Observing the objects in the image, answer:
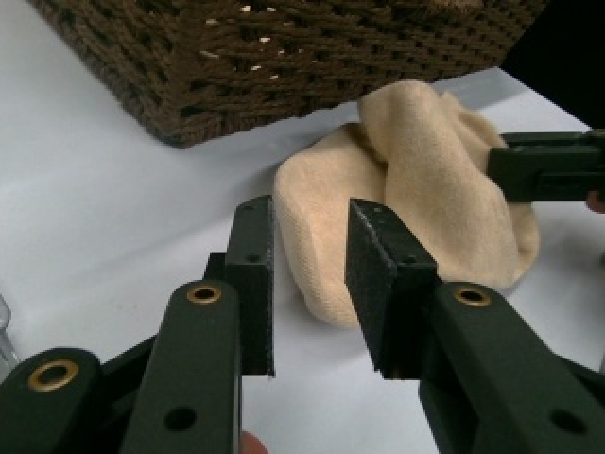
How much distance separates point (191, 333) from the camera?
0.06 metres

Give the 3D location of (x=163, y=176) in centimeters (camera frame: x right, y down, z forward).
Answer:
(-5.4, -2.0, 15.6)

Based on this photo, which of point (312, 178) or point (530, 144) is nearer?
point (312, 178)

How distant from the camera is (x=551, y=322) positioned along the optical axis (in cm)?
19.2

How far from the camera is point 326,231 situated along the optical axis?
0.16 m

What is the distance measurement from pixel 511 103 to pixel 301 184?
11.06 inches

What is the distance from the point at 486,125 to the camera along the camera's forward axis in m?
0.19

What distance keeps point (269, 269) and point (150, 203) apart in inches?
3.40

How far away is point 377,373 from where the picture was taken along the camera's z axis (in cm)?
13.7

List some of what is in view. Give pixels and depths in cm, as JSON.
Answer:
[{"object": "sock", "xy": [426, 190], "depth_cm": 16.7}]

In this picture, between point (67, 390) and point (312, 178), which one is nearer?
point (67, 390)

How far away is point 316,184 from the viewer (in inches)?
6.53

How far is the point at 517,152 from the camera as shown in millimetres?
186

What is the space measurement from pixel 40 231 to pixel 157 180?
0.151 feet

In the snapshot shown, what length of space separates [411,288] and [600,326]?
18.0 cm

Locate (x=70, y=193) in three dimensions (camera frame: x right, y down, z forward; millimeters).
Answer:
(-79, -11, 134)

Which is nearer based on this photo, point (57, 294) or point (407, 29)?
point (57, 294)

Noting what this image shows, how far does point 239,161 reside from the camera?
0.586 ft
